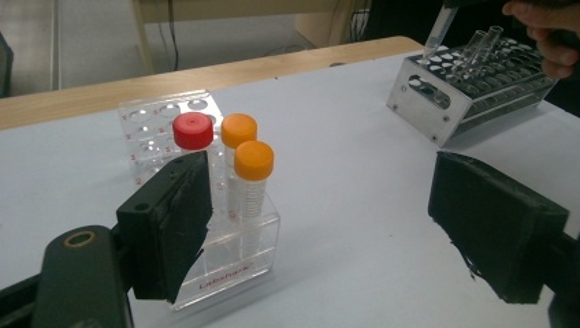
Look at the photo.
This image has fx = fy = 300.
Relative to the camera, the orange cap at (255, 153) sits at a depth of 15 centimetres.
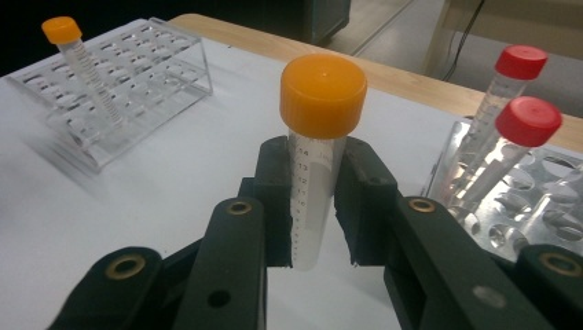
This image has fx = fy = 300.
Relative to the camera, the smooth orange screw cap at (322, 79) sits at a depth of 7 centimetres.
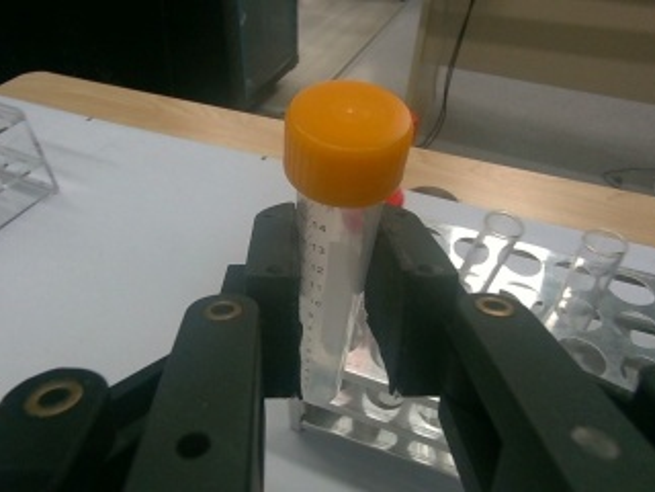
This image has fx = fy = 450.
Relative to the camera, the smooth orange screw cap sits at a depth of 7 centimetres.
